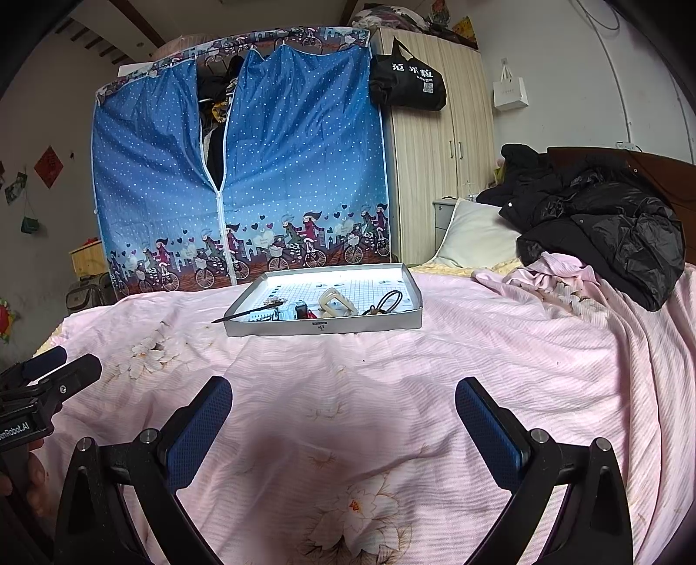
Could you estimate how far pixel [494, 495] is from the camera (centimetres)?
14.5 cm
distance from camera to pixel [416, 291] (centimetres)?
48.7 cm
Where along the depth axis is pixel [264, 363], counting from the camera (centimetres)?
37.6 cm
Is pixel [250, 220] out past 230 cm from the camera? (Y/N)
N
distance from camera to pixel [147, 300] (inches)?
24.3 in
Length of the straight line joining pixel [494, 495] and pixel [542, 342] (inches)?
8.7 in
